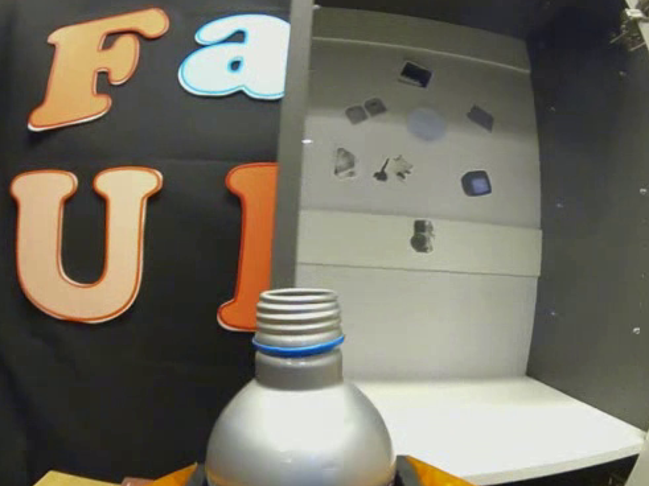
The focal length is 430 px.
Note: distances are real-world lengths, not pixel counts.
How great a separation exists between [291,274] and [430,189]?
39.4cm

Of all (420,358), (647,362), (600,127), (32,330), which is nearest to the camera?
(647,362)

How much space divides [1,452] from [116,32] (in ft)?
3.847

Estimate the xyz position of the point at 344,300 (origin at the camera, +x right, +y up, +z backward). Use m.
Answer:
(0.027, -0.088, -0.562)

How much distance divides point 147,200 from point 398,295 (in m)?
0.489

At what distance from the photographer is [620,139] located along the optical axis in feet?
1.364

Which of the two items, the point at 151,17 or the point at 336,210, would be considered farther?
the point at 151,17

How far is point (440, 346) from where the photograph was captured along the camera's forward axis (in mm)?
571

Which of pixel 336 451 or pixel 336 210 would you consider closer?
pixel 336 451

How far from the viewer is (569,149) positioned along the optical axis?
1.743 feet

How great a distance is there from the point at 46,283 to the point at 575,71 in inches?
39.70

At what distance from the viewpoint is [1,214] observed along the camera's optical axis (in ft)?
2.292

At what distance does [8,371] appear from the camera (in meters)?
0.685

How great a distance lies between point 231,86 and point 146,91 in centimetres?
17.8

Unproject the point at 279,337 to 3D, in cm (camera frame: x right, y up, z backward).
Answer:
(-1.3, -3.0, -11.6)

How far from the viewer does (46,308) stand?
69.1 centimetres

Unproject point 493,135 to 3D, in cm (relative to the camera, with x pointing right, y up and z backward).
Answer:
(26.9, 19.7, -61.4)

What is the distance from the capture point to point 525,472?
0.852 feet

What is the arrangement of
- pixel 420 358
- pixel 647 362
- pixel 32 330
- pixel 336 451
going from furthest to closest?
pixel 32 330 → pixel 420 358 → pixel 647 362 → pixel 336 451

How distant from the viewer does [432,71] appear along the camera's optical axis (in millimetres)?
622

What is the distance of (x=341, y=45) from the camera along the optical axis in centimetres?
61.4

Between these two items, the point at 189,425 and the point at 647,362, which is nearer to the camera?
the point at 647,362

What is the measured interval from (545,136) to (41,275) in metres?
0.953
